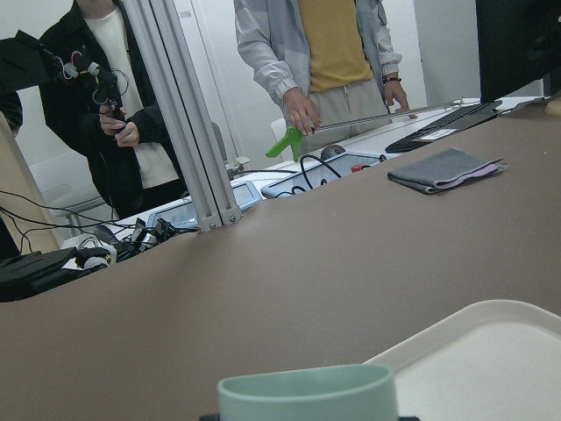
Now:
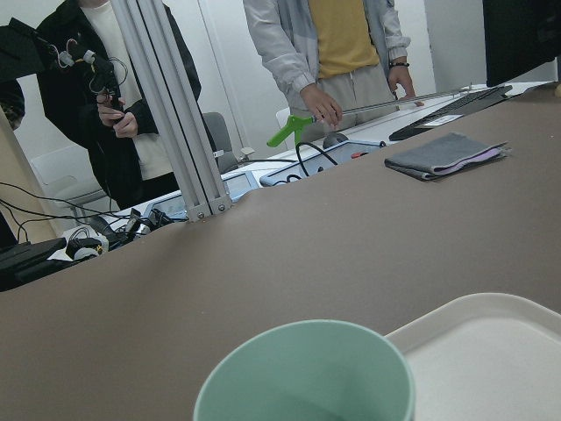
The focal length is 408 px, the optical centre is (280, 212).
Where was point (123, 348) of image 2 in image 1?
[152, 353]
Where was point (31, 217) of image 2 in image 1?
[34, 226]
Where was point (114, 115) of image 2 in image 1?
[116, 125]
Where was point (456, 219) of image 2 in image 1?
[460, 231]
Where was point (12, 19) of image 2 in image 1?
[19, 32]
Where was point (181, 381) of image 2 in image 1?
[215, 383]
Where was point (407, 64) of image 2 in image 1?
[399, 79]
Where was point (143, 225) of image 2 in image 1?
[149, 235]
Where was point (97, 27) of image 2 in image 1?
[100, 39]
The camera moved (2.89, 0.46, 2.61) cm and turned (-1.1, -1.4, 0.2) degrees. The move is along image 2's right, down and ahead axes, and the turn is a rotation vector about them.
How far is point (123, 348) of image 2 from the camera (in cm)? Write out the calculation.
Match in image 1: (152, 353)
Lens distortion: small
Without the rotation = (152, 353) rotated by (1.1, 1.4, -0.2) degrees = (164, 344)
Disparity in x = 164 − 123 = 41 px
Pixels from centre = 164 − 280 = -116 px
Depth = (focal length × move right − pixels from centre × move ahead) / disparity = (408 × 2.89 − (-116) × 2.61) / 41 = (1179.12 − (-302.76)) / 41 = 1481.88 / 41 = 36.1 cm
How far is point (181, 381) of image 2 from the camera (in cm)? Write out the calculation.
Match in image 1: (215, 383)
Lens distortion: small
Without the rotation = (215, 383) rotated by (1.1, 1.4, -0.2) degrees = (226, 373)
Disparity in x = 226 − 181 = 45 px
Pixels from centre = 226 − 280 = -54 px
Depth = (focal length × move right − pixels from centre × move ahead) / disparity = (408 × 2.89 − (-54) × 2.61) / 45 = (1179.12 − (-140.94)) / 45 = 1320.06 / 45 = 29.3 cm
